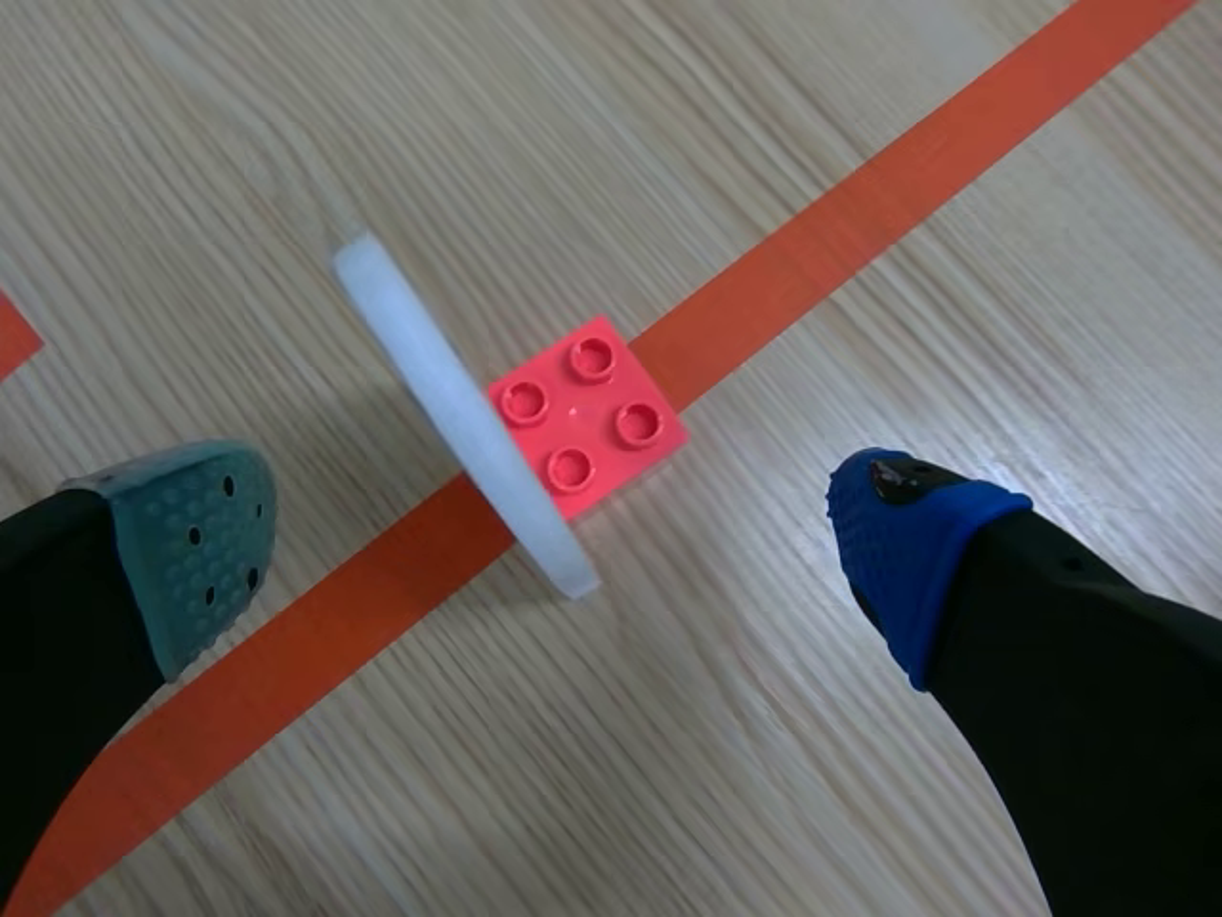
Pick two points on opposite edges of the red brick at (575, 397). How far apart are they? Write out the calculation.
Actual span ≈ 3.1 cm
Edges: (545, 352), (629, 479)
Span in the image = sqrt((629 - 545)^2 + (479 - 352)^2) = 152 px
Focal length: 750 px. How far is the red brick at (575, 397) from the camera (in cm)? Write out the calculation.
Depth = focal length * actual span / span in the image = 750 * 3.1 / 152 = 15.3 cm
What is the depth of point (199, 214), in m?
0.18
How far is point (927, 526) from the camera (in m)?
0.09
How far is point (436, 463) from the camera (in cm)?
16.8
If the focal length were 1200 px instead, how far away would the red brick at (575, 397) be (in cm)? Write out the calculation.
Depth = focal length * actual span / span in the image = 1200 * 3.1 / 152 = 24.5 cm
